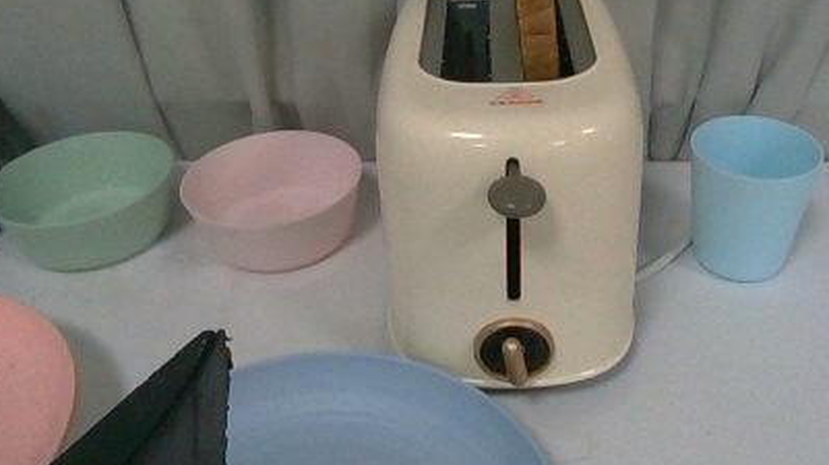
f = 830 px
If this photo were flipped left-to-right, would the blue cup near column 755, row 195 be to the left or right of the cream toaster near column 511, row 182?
left

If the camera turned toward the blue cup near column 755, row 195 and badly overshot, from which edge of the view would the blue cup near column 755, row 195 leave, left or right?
left

